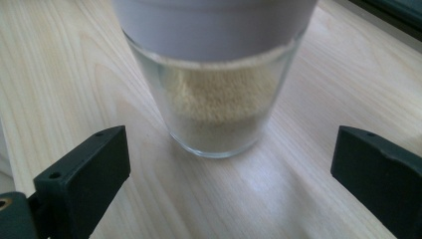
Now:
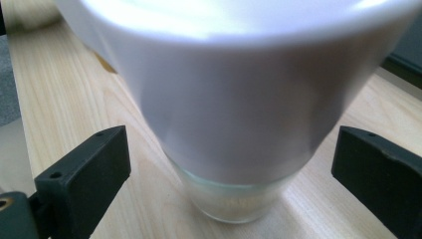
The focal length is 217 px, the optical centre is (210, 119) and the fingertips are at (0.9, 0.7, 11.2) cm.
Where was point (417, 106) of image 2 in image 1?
[410, 54]
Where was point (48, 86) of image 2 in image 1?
[18, 30]
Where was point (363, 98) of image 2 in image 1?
[354, 45]
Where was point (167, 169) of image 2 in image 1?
[147, 111]
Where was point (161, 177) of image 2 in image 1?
[141, 119]
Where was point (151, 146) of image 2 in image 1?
[131, 89]
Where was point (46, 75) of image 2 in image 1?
[15, 19]
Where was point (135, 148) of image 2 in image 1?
[114, 92]
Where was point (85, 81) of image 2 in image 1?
[59, 25]
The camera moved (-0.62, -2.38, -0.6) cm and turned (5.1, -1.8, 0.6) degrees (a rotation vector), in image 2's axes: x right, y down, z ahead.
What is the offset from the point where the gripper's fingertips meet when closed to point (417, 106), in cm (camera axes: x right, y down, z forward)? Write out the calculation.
Match in image 1: (410, 54)
Lens distortion: small
Corrected for the turn = (410, 54) rotated by (-5.1, 1.8, -0.6) degrees = (418, 71)
Disparity in y = 71 − 106 = -35 px
Pixels from centre = 71 − 119 = -48 px
Depth = (focal length × move down − pixels from centre × move ahead) / disparity = (217 × (-2.38) − (-48) × (-0.6)) / (-35) = (-516.46 − 28.8) / (-35) = -545.26 / (-35) = 15.6 cm
Right of the camera = (x − centre x) × depth / focal length = (417 − 210) × 15.6 / 217 = 14.9 cm
Down from the camera = (y − centre y) × depth / focal length = (106 − 119) × 15.6 / 217 = -0.9 cm
Offset = (right, down, depth) − fingertips = (14.9, -0.9, 15.6) − (0.9, 0.7, 11.2) = (14.0, -1.6, 4.4) cm
Would the fingertips close on that exact spot? no
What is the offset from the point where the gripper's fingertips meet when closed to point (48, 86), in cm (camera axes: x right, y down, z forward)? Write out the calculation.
Match in image 1: (18, 30)
Lens distortion: small
Corrected for the turn = (18, 30) rotated by (-5.1, 1.8, -0.6) degrees = (35, 56)
Disparity in y = 56 − 86 = -30 px
Pixels from centre = 56 − 119 = -63 px
Depth = (focal length × move down − pixels from centre × move ahead) / disparity = (217 × (-2.38) − (-63) × (-0.6)) / (-30) = (-516.46 − 37.8) / (-30) = -554.26 / (-30) = 18.5 cm
Right of the camera ≈ -14.0 cm
Down from the camera ≈ -2.9 cm
Offset = (right, down, depth) − fingertips = (-14.0, -2.9, 18.5) − (0.9, 0.7, 11.2) = (-14.9, -3.6, 7.3) cm
Would the fingertips close on that exact spot? no
